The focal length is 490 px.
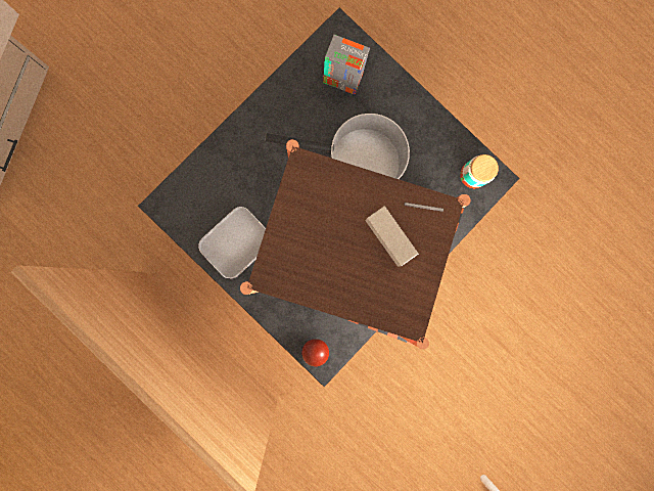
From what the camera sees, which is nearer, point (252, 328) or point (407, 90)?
point (407, 90)

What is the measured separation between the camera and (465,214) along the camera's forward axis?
135.6 cm

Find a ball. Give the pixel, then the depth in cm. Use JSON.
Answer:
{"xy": [315, 352], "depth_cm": 124.4}

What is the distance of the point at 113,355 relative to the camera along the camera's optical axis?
1086mm

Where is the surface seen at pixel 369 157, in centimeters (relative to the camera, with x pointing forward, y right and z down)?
(135.3, 11.7, -24.5)

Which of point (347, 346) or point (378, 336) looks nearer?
point (347, 346)

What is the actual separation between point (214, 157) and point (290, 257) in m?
0.646

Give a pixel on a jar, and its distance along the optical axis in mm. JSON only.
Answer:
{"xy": [479, 171], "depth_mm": 1269}

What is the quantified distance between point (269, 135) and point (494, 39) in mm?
1326

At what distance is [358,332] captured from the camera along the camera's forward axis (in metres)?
1.322

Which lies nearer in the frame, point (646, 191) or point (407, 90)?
point (407, 90)

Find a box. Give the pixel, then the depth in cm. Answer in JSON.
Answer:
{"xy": [344, 63], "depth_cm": 120.8}

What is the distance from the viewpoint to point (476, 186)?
4.362 ft

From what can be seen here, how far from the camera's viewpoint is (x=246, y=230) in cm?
132.6

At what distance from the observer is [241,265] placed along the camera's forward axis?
131.9 cm

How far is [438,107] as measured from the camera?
1375 millimetres

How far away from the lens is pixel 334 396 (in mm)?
1914

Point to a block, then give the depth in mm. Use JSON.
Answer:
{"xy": [391, 236], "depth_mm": 782}

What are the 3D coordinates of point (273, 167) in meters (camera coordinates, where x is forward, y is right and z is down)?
(1.344, -0.148, -0.215)

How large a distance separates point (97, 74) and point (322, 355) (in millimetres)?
1513

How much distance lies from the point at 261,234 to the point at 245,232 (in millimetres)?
42
